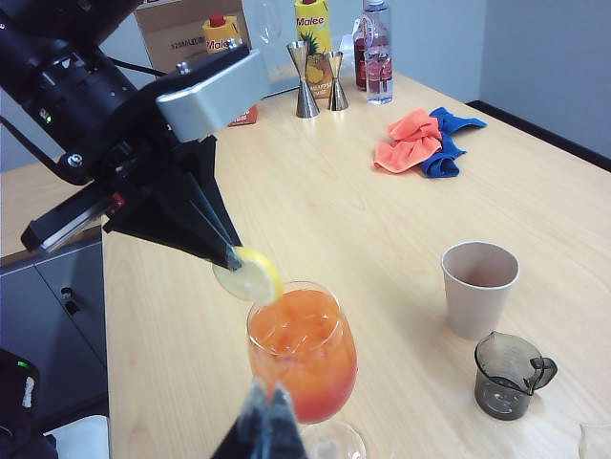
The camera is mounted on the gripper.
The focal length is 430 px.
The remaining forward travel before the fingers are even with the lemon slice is seven inches.
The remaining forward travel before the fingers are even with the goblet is five inches.
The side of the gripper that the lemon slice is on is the left.
